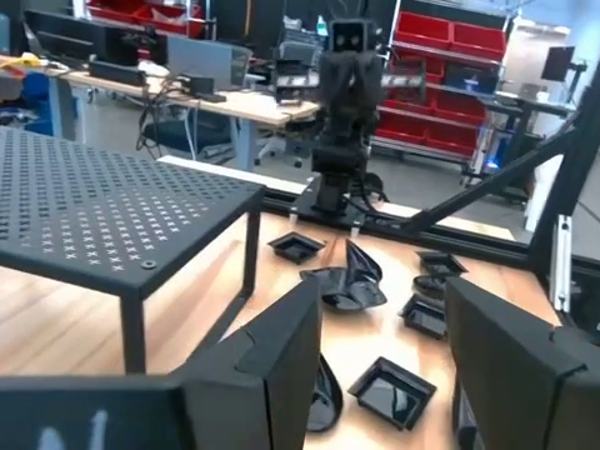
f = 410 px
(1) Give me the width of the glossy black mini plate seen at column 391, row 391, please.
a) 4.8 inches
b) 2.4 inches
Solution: b
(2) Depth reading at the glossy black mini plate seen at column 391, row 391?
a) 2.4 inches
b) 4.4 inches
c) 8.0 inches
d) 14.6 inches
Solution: d
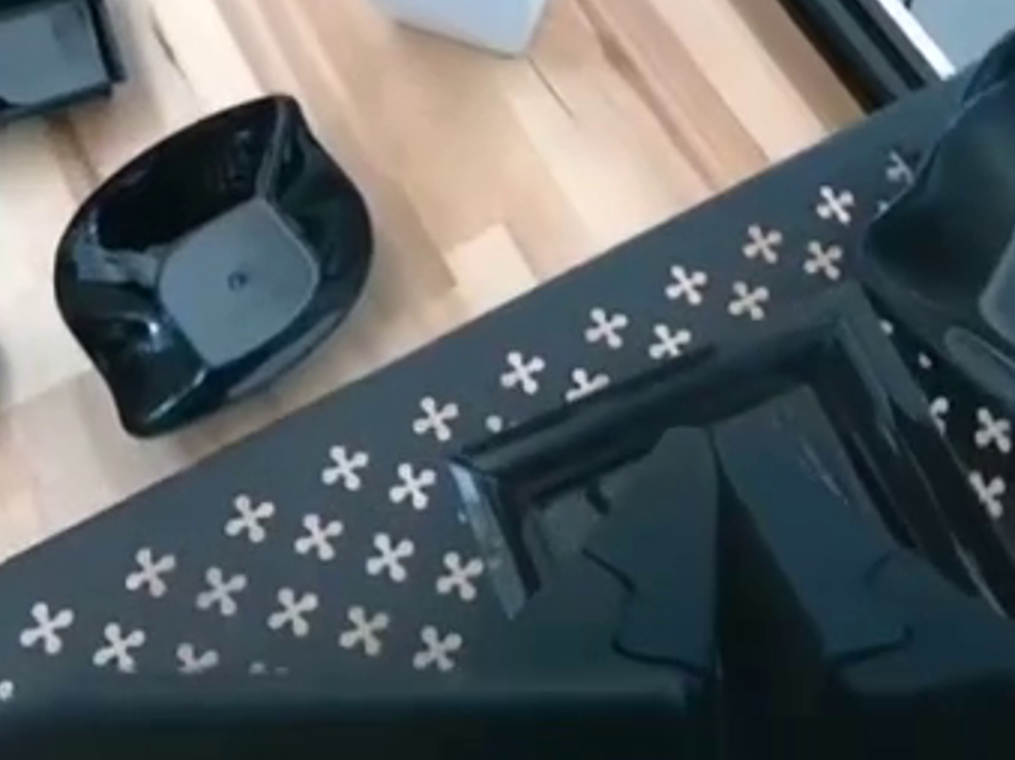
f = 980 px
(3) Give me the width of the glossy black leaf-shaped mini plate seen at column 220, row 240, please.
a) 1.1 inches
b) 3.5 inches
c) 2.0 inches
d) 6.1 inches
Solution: b
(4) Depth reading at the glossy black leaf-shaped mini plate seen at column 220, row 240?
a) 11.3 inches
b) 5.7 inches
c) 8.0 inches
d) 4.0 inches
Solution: a
